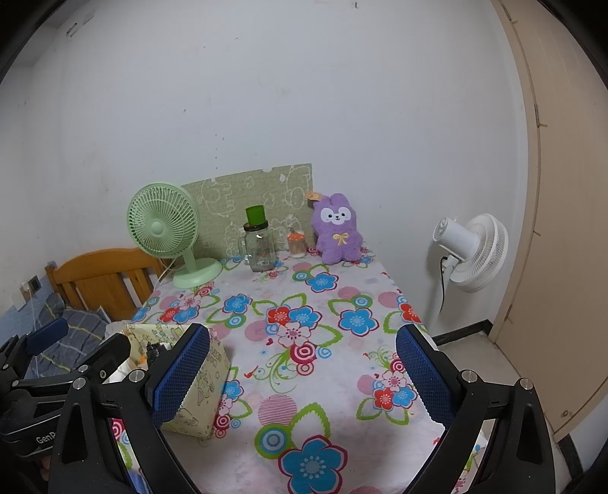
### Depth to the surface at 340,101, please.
597 millimeters.

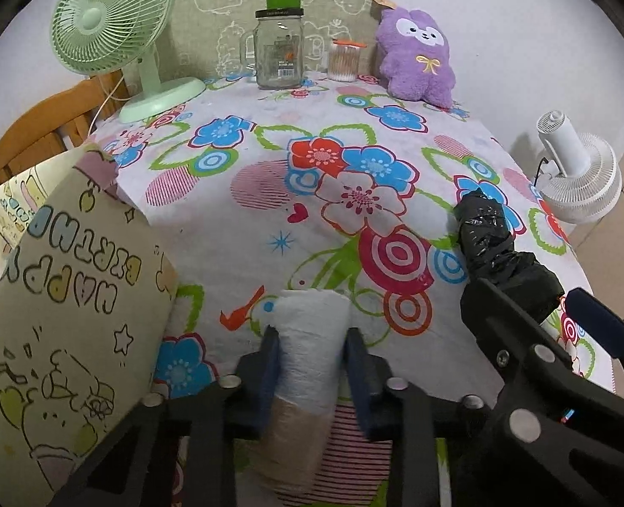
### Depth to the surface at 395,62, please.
315 millimeters.

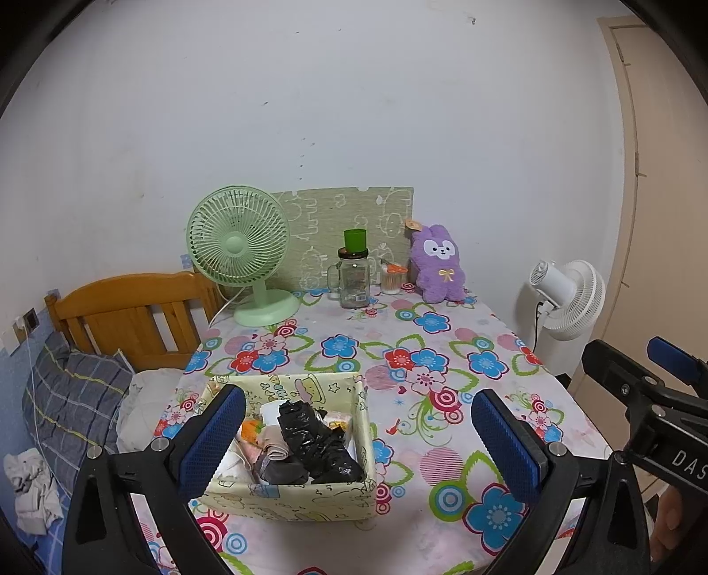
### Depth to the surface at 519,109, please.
569 millimeters.

